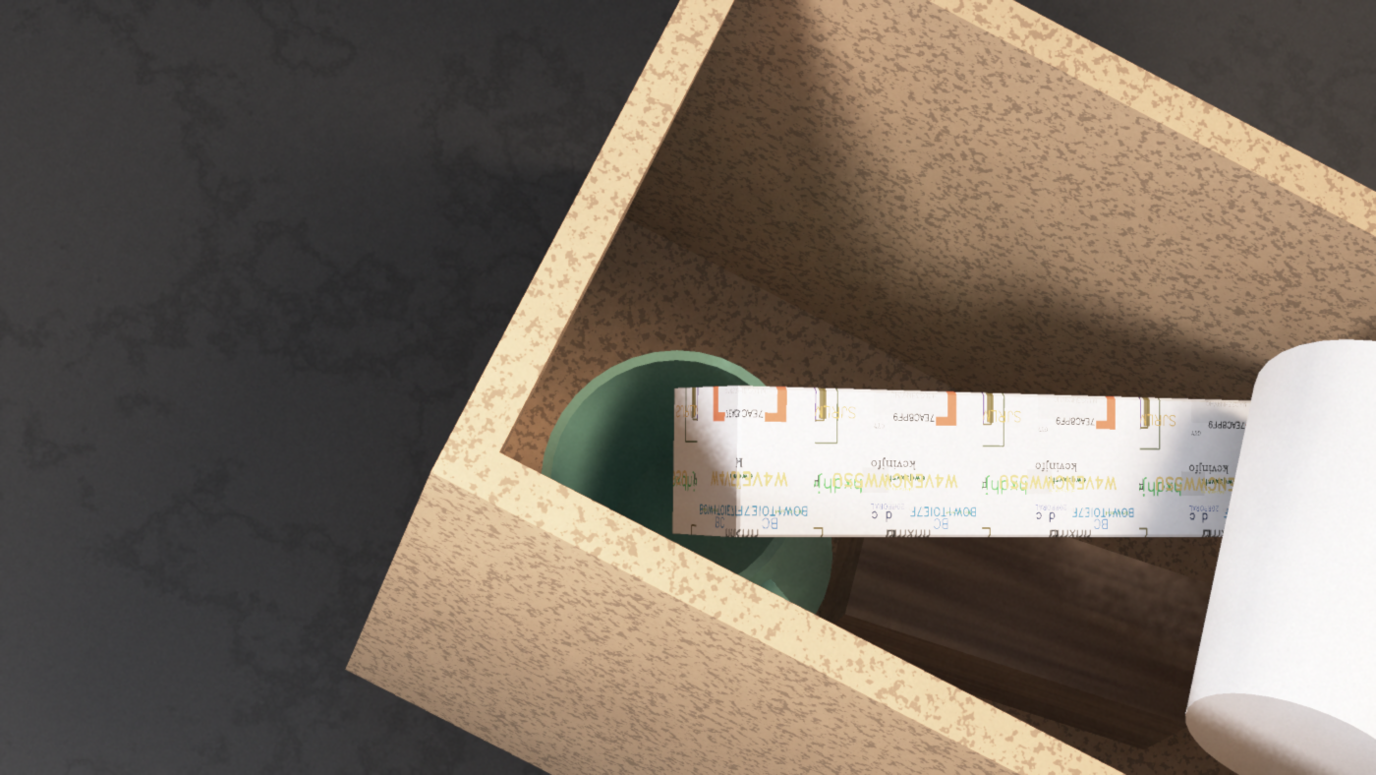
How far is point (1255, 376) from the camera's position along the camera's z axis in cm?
85.4

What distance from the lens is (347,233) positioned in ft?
3.042

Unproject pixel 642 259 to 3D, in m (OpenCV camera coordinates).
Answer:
(-0.016, -0.045, 0.944)

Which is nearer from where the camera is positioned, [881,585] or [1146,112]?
[1146,112]

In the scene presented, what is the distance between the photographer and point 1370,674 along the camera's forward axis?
2.334 feet

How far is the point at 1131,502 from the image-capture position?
78.9 centimetres

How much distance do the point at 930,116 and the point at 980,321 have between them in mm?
117

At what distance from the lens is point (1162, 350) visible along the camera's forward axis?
0.866 m

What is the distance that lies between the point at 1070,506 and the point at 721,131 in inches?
6.87

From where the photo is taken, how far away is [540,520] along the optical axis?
678 millimetres

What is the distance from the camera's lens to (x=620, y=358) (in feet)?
3.054

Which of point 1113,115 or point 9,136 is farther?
point 9,136

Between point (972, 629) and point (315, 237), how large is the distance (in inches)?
10.15

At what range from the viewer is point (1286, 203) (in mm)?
761

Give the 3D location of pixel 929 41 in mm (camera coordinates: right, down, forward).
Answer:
(68, -98, 768)

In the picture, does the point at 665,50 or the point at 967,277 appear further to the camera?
the point at 967,277

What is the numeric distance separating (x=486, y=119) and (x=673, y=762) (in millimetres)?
259
